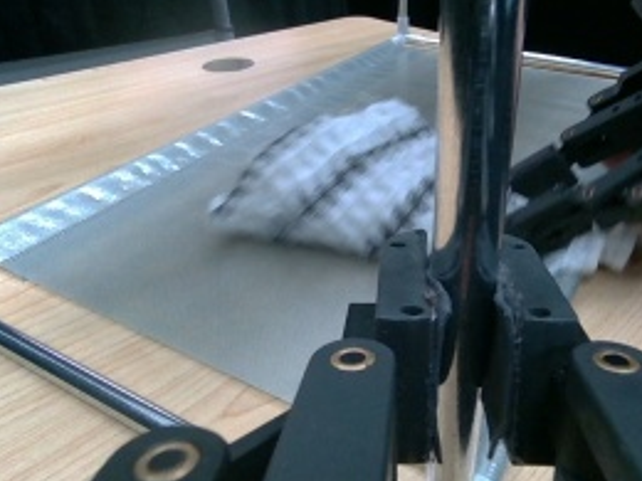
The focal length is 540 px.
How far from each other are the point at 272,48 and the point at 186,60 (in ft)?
0.301

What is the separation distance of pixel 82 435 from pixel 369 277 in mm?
126

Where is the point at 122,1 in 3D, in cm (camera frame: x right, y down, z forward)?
(-59.5, -73.0, 174.1)

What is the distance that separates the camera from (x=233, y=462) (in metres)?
0.064

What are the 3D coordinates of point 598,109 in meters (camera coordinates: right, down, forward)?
(0.131, -0.062, 0.238)

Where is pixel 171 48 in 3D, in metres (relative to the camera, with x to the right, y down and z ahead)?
(-0.451, -0.594, 1.741)

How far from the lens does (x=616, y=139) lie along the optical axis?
0.228m

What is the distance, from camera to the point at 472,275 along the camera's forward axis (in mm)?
81

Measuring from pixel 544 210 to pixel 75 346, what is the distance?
0.198 meters

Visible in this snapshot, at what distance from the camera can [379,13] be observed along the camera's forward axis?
144.6 centimetres

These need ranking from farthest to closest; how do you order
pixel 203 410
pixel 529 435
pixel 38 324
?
1. pixel 38 324
2. pixel 203 410
3. pixel 529 435

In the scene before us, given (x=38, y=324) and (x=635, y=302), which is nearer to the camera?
(x=635, y=302)

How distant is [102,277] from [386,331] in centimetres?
21.9

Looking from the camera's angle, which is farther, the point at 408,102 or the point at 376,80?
the point at 376,80

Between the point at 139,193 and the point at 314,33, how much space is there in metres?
0.399

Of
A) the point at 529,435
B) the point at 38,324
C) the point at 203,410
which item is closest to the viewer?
the point at 529,435

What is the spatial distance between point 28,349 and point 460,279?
7.84 inches

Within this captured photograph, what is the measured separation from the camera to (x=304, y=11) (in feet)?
7.282

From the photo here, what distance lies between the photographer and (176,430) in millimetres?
64

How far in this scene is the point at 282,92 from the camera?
469 mm

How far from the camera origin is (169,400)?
7.86 inches

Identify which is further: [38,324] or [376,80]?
[376,80]

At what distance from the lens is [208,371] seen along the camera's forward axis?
210 mm
